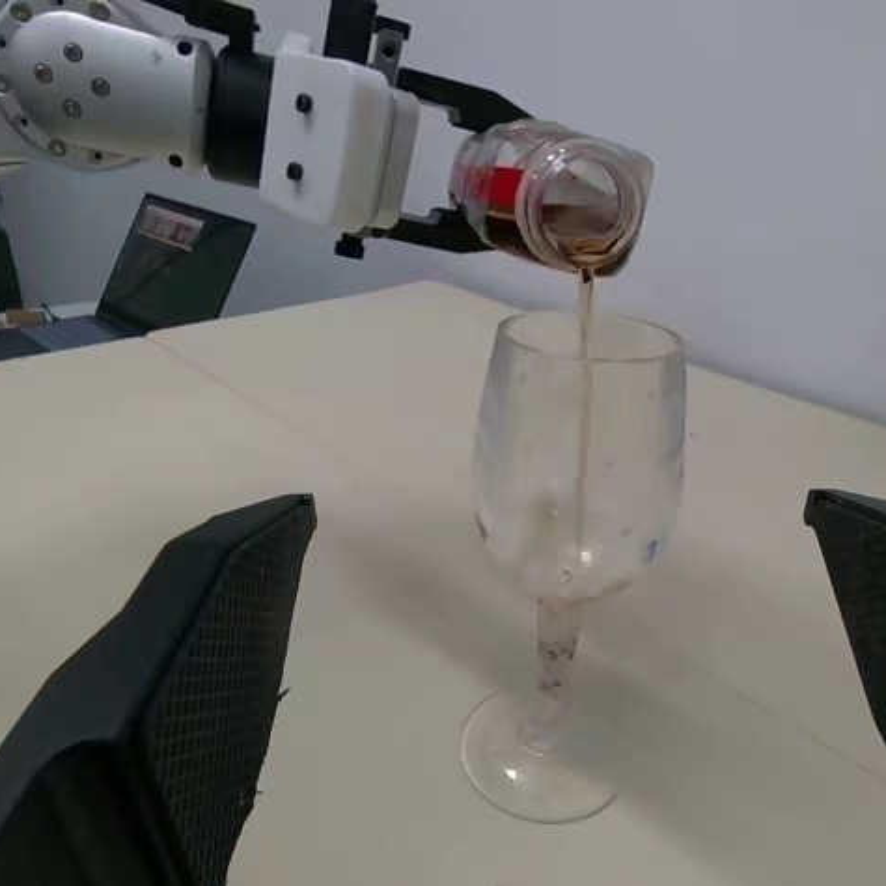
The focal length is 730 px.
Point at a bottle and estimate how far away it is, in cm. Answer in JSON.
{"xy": [549, 194], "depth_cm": 21.9}
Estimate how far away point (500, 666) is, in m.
0.33
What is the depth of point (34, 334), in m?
0.85
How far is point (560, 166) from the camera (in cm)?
21.6
